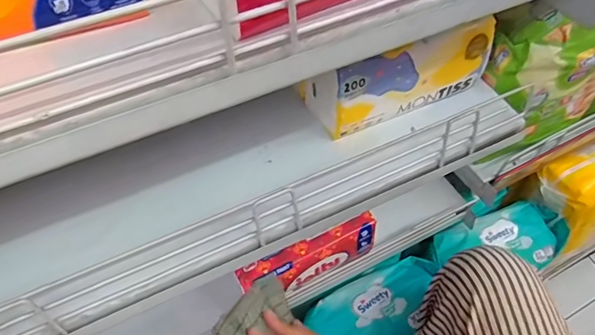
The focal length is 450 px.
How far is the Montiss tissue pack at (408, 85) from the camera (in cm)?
49.0
